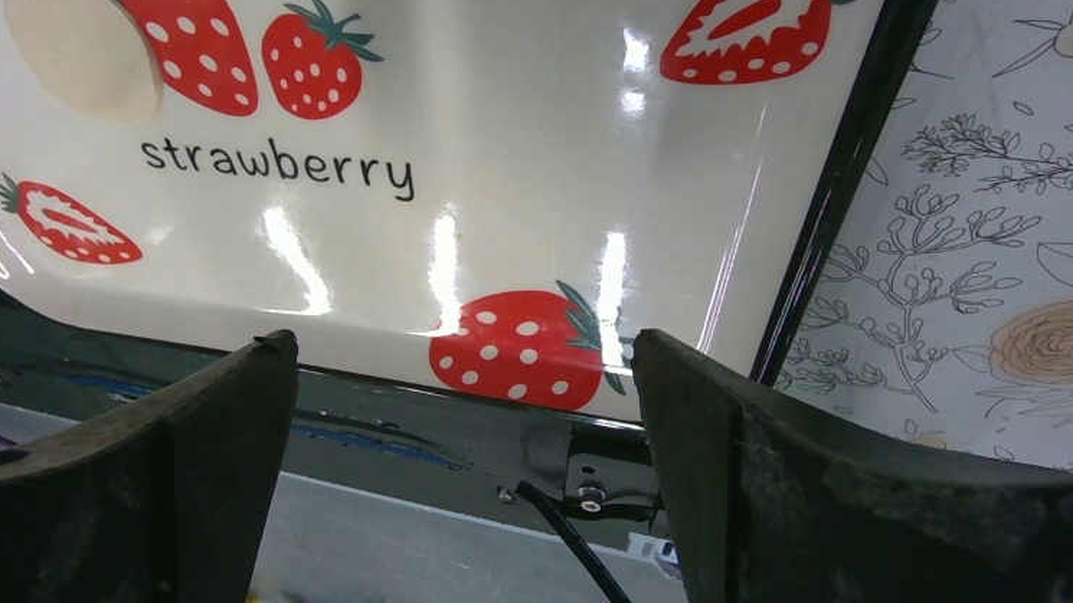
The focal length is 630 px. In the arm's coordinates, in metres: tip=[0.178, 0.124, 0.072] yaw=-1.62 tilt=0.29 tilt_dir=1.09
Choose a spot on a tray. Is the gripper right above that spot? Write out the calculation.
Tray: at (481, 174)
Going straight down, the gripper lands at: (522, 181)
Error right in the picture ≈ -0.013 m
Error up in the picture ≈ 0.000 m
Picture right, in the arm's axes = (cos(yaw), sin(yaw)) = (cos(-1.62), sin(-1.62)) = (-0.049, -0.999)
Picture up, in the arm's axes = (-sin(yaw), cos(yaw)) = (0.999, -0.049)
Move = error right × picture right + error up × picture up = -0.013 × (-0.049, -0.999) + 0.000 × (0.999, -0.049) = (0.001, 0.013) m
Target = tip + move = (0.178, 0.124) + (0.001, 0.013) = (0.179, 0.137) m
Length of the move = √(0.001² + 0.013²) = 0.013 m
Lined up (within 0.02 m)? 0.013 < 0.02, so yes
